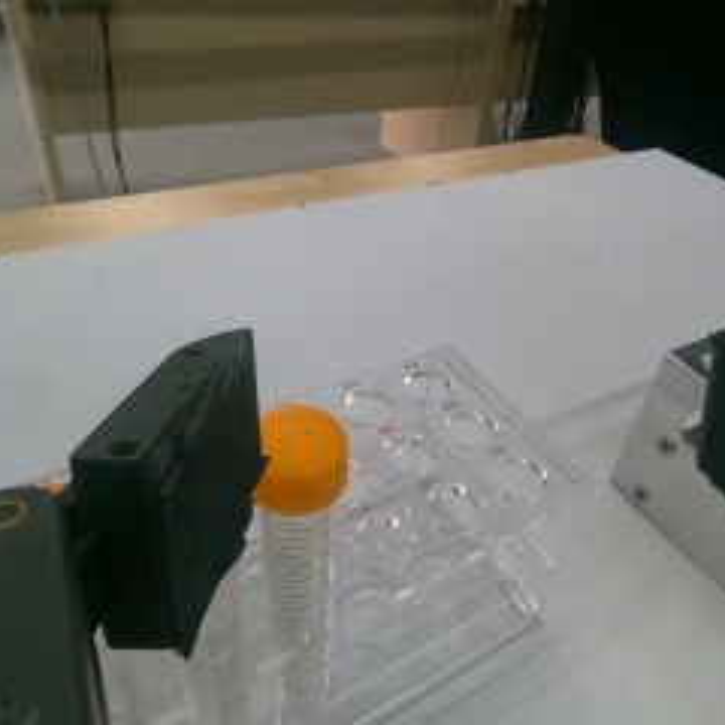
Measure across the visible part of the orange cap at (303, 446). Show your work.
Actual span ≈ 2.2 cm
Edges: (298, 515), (307, 407)
Span in pixels = √((307 − 298)² + (515 − 407)²) = 108 px
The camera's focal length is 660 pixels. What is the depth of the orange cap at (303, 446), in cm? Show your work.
Depth = focal length × actual span / span in pixels = 660 × 2.2 / 108 = 13.4 cm
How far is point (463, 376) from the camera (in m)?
0.230
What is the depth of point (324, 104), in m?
1.633
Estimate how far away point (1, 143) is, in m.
2.206
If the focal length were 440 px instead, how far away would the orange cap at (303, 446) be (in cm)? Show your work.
Depth = focal length × actual span / span in pixels = 440 × 2.2 / 108 = 9.0 cm
